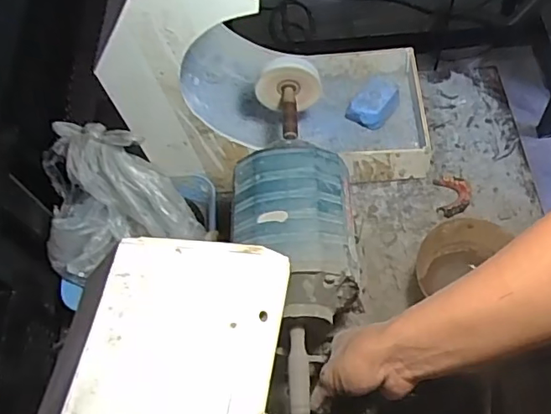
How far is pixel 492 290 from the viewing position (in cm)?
41.1

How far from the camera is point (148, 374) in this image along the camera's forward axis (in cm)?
32.6

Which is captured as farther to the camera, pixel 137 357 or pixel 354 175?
pixel 354 175

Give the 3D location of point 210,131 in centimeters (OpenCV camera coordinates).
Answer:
(-7.4, -8.9, 65.8)

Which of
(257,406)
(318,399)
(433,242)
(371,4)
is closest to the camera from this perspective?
(257,406)

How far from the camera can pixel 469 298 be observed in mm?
420

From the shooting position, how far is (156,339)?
33.7 cm

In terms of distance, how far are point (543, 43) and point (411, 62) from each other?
1.092m

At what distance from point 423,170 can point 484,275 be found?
32.3 centimetres

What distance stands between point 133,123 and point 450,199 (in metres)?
0.413

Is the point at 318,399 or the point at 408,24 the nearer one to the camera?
the point at 318,399

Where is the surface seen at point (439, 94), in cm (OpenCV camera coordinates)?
(25.0, -17.2, 80.2)

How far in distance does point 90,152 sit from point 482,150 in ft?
1.683

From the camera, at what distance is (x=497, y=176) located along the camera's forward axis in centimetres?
72.1

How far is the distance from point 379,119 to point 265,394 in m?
0.525

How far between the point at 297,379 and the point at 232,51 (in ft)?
1.556

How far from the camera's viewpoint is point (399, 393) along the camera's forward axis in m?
0.470

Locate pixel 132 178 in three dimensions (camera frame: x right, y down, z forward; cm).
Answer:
(-16.2, -3.3, 65.6)

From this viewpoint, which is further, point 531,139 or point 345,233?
point 531,139

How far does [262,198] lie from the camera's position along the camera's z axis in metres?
0.547

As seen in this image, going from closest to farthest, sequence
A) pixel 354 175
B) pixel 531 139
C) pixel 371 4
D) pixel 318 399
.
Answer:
pixel 318 399 < pixel 354 175 < pixel 531 139 < pixel 371 4

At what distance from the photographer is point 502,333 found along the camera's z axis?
0.408 meters

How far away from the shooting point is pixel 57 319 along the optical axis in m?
0.691
